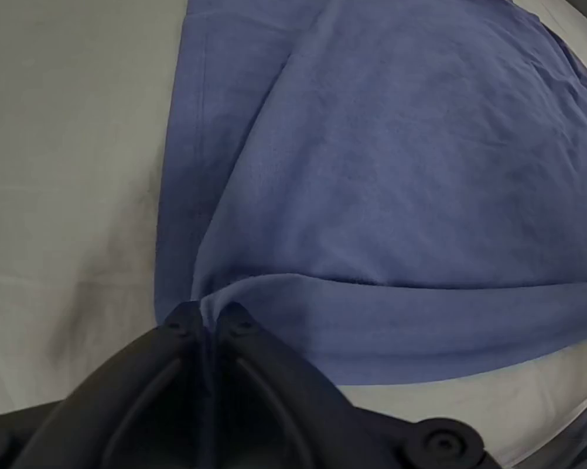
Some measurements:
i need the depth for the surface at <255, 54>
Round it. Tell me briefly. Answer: About 0.20m.
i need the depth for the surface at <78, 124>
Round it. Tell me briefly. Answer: About 0.15m.
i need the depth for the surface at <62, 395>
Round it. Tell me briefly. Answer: About 0.11m.
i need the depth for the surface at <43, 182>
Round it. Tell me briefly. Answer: About 0.14m.
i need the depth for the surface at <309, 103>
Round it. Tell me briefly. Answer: About 0.19m.
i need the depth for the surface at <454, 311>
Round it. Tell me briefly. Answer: About 0.16m.
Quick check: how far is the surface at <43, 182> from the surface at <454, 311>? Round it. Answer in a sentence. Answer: My estimate is 0.22m.
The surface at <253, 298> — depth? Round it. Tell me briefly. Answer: Estimated at 0.14m.
